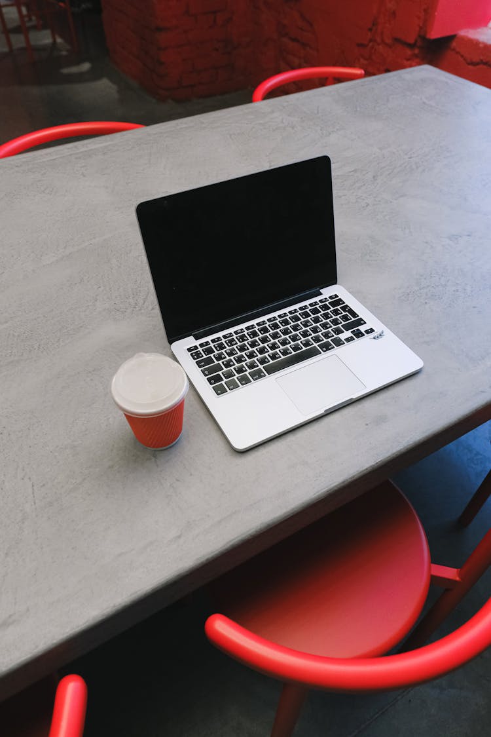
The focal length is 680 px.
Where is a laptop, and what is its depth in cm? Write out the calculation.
Pixel: (264, 301)
Edges: (202, 187), (326, 420)
Apparent size = √((326 − 202)² + (420 − 187)²) = 264 px
Physical size ≈ 39.7 cm
Distance = focal length × physical size / apparent size = 680 × 39.7 / 264 = 102.3 cm
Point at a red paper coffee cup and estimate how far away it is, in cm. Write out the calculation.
Pixel: (152, 398)
Edges: (141, 353), (163, 448)
Apparent size = √((163 − 141)² + (448 − 353)²) = 98 px
Physical size ≈ 12.3 cm
Distance = focal length × physical size / apparent size = 680 × 12.3 / 98 = 85.3 cm
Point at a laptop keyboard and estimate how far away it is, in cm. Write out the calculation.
Pixel: (277, 342)
Edges: (201, 369), (359, 314)
Apparent size = √((359 − 201)² + (369 − 314)²) = 167 px
Physical size ≈ 25.1 cm
Distance = focal length × physical size / apparent size = 680 × 25.1 / 167 = 102.2 cm
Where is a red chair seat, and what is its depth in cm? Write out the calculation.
Pixel: (336, 581)
Edges: (234, 620), (426, 546)
Apparent size = √((426 − 234)² + (620 − 546)²) = 206 px
Physical size ≈ 31.6 cm
Distance = focal length × physical size / apparent size = 680 × 31.6 / 206 = 104.3 cm
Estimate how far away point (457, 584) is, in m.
1.050
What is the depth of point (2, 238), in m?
1.274
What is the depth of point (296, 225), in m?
1.065
